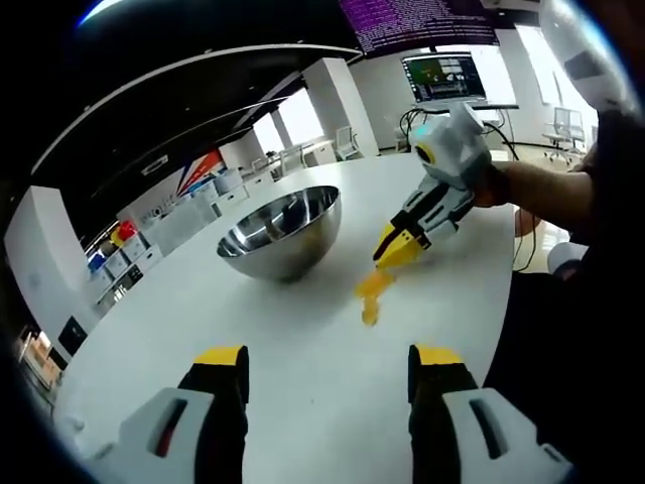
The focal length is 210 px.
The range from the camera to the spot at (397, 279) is 241mm.
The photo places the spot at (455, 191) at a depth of 197mm.
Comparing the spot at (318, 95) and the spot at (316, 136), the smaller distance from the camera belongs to the spot at (318, 95).
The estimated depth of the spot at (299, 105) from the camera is 4646mm.
